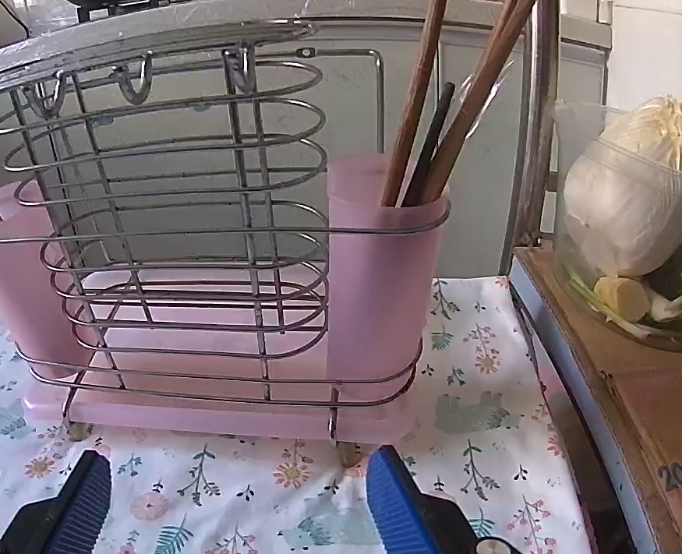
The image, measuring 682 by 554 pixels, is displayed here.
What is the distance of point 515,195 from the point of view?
491 millimetres

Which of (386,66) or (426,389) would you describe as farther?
(386,66)

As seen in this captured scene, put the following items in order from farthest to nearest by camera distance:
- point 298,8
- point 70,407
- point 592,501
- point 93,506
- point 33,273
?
point 298,8 > point 592,501 > point 70,407 > point 33,273 > point 93,506

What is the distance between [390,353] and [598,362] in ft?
0.630

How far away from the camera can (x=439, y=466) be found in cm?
27.8

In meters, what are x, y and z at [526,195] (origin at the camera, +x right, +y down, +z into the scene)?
(0.199, -0.089, 0.479)

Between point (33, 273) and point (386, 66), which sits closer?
point (33, 273)

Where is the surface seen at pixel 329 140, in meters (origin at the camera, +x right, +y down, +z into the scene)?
(-0.015, -0.263, 0.904)

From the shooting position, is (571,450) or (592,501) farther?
(571,450)

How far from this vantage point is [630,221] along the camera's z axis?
0.321 metres

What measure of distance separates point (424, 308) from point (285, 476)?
0.129 m

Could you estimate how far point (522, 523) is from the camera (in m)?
0.239

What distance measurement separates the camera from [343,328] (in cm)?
24.5

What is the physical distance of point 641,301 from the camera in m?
0.345

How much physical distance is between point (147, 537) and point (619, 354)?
359mm

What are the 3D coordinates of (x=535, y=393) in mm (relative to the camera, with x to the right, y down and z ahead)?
(142, 78, 318)

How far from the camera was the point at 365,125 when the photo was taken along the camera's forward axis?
2.922 ft

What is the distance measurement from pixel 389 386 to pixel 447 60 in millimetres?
755

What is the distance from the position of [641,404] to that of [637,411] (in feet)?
0.034

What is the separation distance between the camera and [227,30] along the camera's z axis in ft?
0.593

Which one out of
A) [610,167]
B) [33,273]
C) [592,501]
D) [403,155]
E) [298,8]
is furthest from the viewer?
[298,8]

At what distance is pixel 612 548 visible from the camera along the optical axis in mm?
252

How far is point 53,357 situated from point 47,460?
0.247 feet
